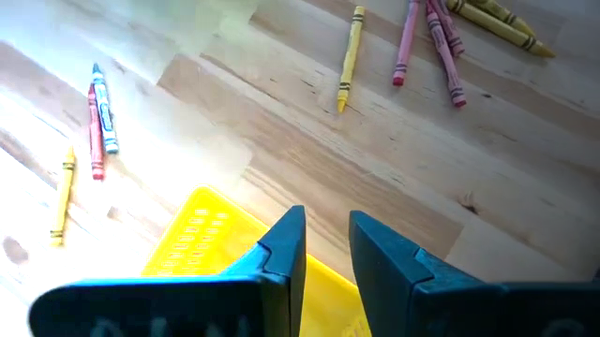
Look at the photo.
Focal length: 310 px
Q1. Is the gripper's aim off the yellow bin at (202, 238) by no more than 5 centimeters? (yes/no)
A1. No

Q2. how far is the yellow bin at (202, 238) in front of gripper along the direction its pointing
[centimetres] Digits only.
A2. 10.1

